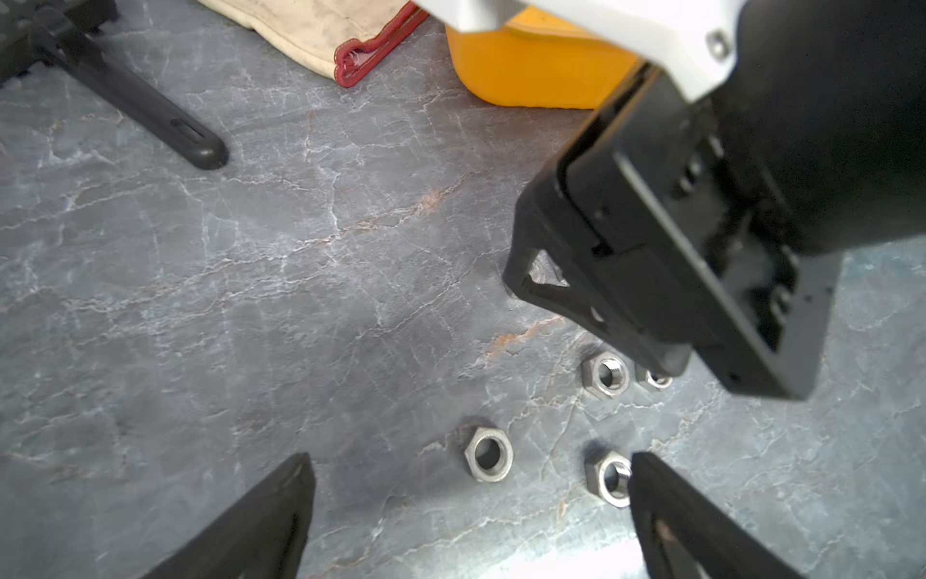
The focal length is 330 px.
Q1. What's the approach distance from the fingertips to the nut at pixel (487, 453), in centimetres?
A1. 5.6 centimetres.

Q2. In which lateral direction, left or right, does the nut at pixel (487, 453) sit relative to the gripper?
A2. Right.

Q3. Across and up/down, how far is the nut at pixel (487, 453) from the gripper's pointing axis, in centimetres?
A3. Right 1.1 centimetres; down 6.7 centimetres.

